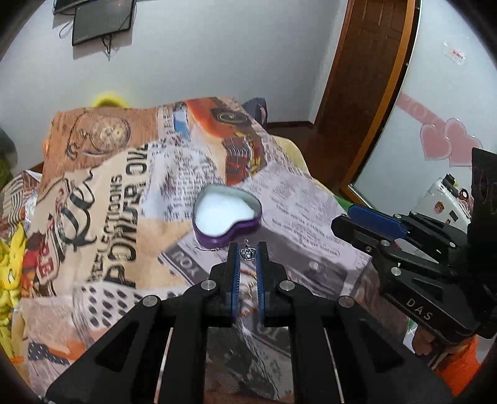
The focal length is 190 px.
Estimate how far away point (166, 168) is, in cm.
30.1
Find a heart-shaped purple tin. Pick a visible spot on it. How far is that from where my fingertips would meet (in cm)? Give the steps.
Where the fingertips would meet: at (248, 250), depth: about 13.1 cm
Heart-shaped purple tin: at (244, 226), depth: about 25.6 cm
Forward = object depth - fingertip depth = 25.6 - 13.1 = 12.5 cm
Right of the fingertips: about -0.6 cm
Down from the fingertips: about 0.0 cm
Distance = sqrt(forward^2 + right^2 + down^2) = sqrt(12.5^2 + (-0.6)^2 + 0.0^2) = 12.5 cm
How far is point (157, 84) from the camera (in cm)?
101.1
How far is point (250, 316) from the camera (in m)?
0.18
